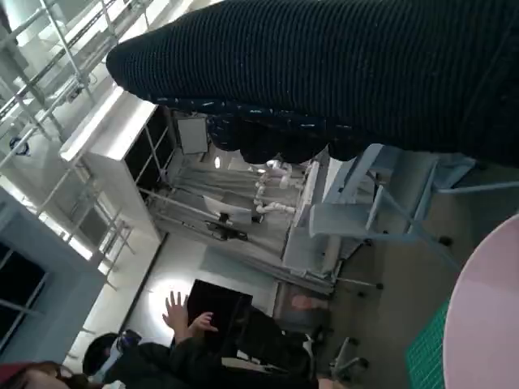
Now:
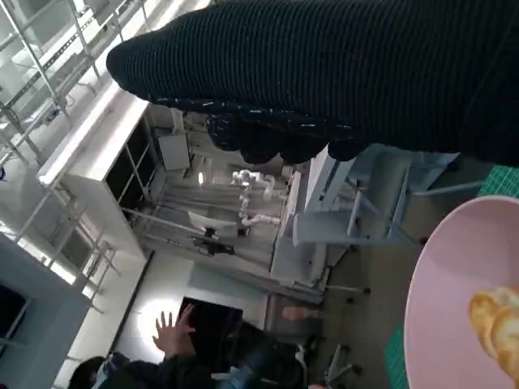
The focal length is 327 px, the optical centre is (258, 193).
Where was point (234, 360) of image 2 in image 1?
[242, 345]
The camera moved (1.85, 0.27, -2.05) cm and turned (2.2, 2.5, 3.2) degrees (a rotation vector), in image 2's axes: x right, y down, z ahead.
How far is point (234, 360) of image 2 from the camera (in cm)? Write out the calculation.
Same point in image 1: (242, 345)
Lens distortion: small
With the camera's turn undone = (242, 345) rotated by (-2.2, -2.5, -3.2) degrees = (236, 362)
Shift in x = 236 - 234 = 2 px, too small to triangulate
Estimated depth ≈ 260.8 cm
